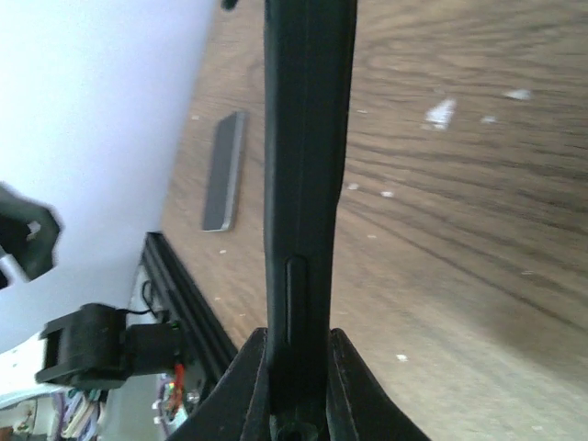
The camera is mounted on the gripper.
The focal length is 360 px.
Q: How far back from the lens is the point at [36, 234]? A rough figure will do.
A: 21 cm.
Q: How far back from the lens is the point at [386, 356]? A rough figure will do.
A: 22 cm.
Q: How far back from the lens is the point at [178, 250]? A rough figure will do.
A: 55 cm.
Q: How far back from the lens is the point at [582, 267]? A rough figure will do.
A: 15 cm.
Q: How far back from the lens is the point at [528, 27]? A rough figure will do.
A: 18 cm.
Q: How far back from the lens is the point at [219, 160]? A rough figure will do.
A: 45 cm.
